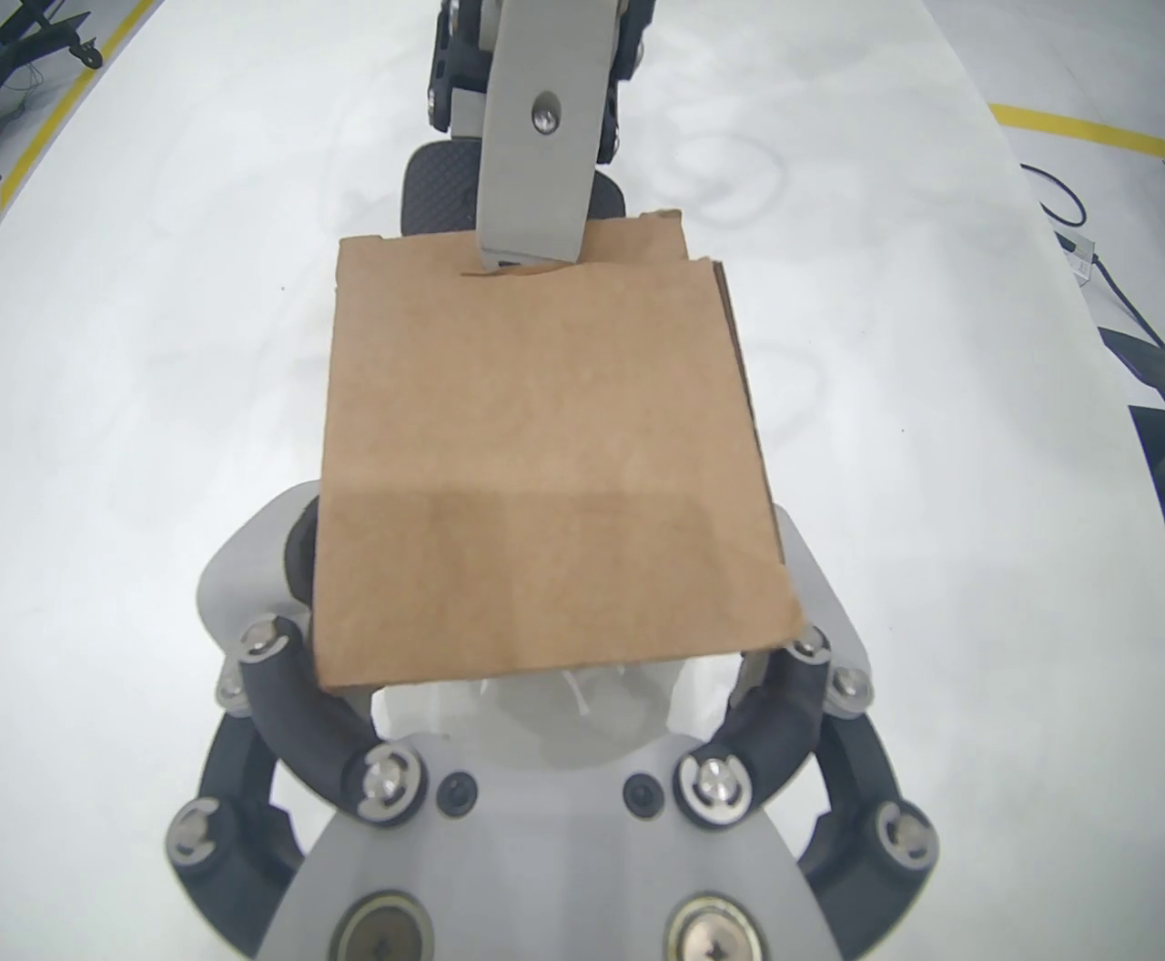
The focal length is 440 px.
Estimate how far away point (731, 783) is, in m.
0.055
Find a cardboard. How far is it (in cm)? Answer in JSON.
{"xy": [543, 485], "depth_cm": 7.4}
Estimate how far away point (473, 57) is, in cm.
10.0
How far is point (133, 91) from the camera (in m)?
0.247
